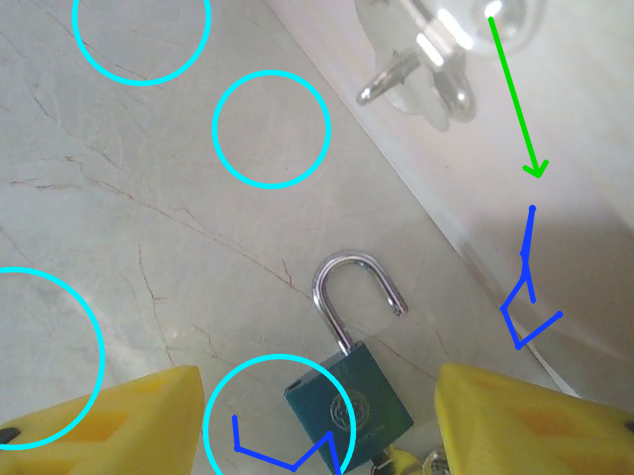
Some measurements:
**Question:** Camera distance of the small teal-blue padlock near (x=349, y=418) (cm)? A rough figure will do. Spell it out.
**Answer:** ten centimetres

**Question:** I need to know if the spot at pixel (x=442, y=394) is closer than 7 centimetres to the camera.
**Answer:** no

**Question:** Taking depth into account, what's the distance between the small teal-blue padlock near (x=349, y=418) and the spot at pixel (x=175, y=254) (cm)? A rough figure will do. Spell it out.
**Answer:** six centimetres

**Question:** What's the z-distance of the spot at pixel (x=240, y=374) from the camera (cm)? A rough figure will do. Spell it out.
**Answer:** eleven centimetres

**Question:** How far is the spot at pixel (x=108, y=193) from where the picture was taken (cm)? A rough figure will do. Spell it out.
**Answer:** eleven centimetres

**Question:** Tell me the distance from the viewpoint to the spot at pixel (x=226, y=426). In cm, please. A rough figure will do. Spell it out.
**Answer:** eleven centimetres

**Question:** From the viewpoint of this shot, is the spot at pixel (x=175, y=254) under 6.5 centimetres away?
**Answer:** no

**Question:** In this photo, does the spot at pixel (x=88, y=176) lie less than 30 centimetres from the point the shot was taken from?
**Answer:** yes

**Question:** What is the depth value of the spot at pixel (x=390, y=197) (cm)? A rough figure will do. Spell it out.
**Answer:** eleven centimetres

